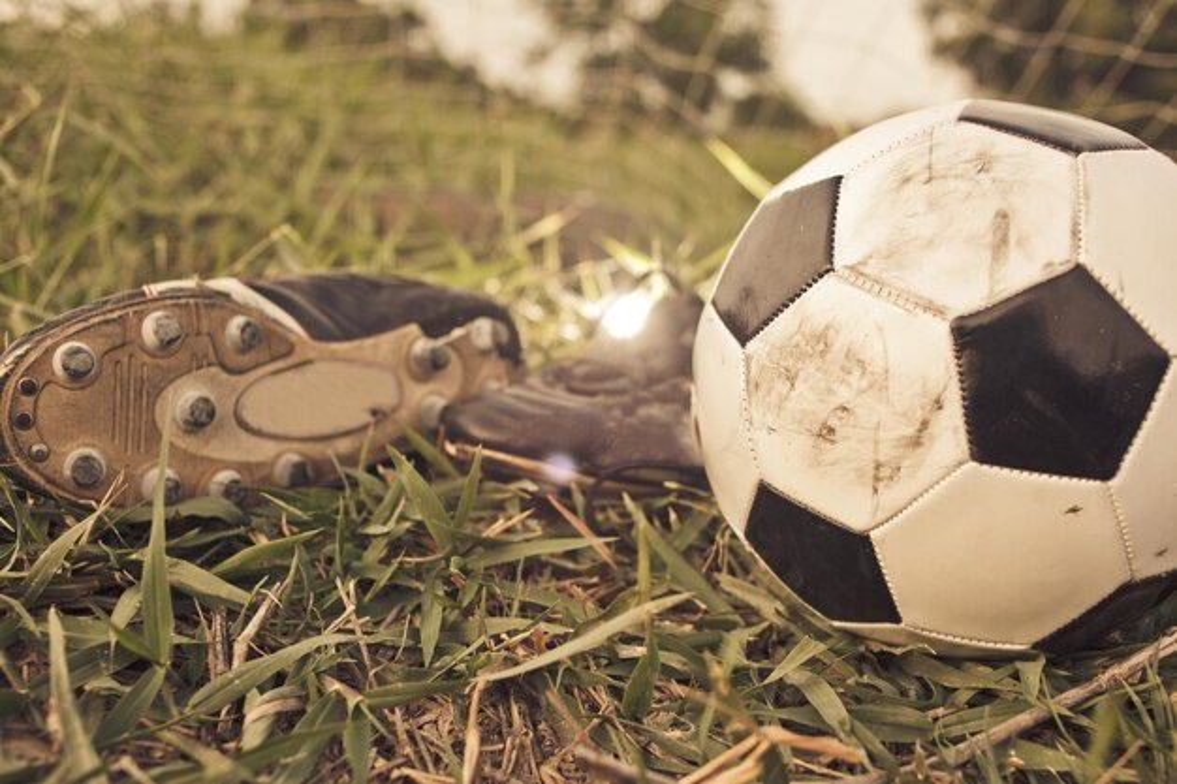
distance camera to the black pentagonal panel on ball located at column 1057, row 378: 519 mm.
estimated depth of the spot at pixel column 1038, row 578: 538 mm.
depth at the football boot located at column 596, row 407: 722 mm.
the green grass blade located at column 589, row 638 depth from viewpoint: 557 mm.
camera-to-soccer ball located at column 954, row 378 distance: 526 mm.
